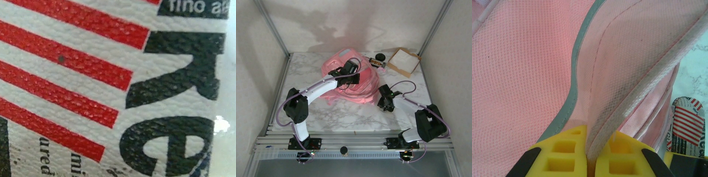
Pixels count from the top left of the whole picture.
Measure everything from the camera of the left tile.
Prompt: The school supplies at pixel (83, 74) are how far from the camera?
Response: 52 millimetres

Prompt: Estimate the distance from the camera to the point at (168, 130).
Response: 55 millimetres

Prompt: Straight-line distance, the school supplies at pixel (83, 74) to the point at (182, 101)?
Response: 20 millimetres

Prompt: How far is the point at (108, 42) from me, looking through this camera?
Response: 50 millimetres

